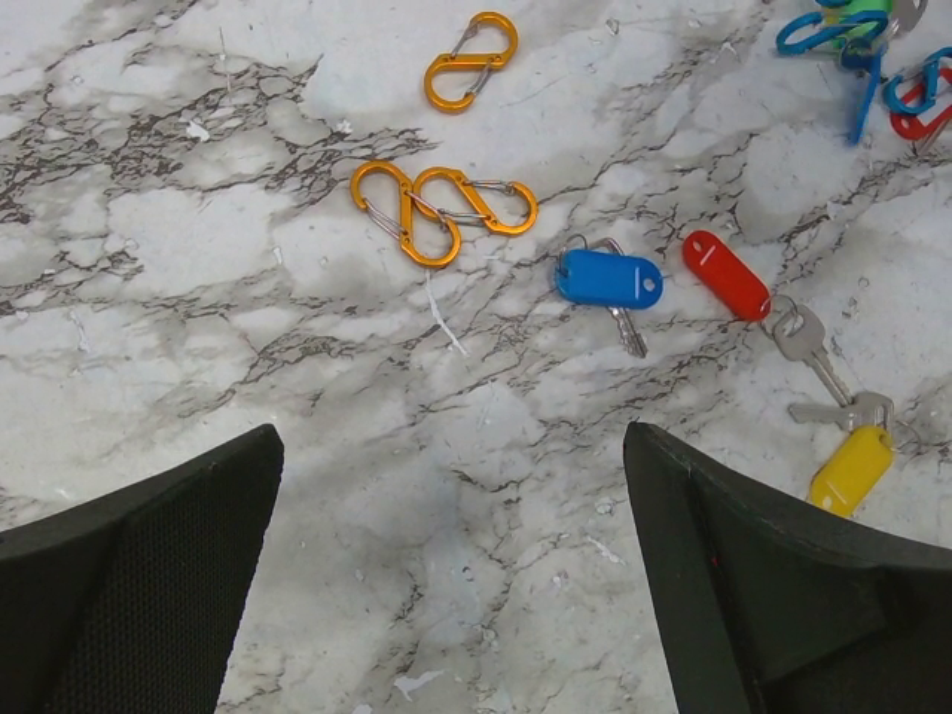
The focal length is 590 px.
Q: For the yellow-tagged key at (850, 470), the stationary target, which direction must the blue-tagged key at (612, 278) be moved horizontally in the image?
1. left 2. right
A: 2
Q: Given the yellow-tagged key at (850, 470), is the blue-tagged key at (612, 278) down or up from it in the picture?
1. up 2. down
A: 1
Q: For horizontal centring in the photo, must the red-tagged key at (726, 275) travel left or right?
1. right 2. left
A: 2
